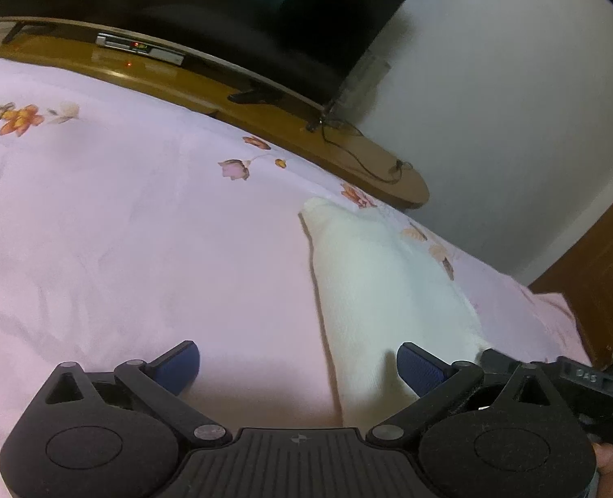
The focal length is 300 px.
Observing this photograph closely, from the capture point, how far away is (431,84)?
2.972 feet

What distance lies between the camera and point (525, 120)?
96.5 cm

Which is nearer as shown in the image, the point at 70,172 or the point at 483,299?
the point at 70,172

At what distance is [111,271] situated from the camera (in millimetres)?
131

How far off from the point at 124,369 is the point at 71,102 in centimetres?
27.0

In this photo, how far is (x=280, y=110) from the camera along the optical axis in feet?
2.42

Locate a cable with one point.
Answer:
(356, 157)

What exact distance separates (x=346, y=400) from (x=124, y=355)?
0.11 metres

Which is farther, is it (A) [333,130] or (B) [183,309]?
(A) [333,130]

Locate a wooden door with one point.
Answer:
(599, 259)

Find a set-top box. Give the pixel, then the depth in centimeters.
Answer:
[141,47], 56.3 centimeters

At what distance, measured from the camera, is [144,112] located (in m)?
0.25

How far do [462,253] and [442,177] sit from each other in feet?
2.57

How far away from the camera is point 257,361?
5.71 inches

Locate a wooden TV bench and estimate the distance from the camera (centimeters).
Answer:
(202, 88), 60.4 centimeters

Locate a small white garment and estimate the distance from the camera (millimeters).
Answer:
(384,283), 189 millimeters

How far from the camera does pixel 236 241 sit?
198 mm

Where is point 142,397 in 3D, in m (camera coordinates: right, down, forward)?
(-0.046, 0.040, 0.069)

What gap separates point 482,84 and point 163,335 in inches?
49.23

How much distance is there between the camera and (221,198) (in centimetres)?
22.0

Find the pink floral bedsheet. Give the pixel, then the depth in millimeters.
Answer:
(137, 234), 156 millimeters

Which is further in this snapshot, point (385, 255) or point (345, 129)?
point (345, 129)

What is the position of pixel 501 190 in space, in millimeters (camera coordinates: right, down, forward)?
(912, -292, 1201)
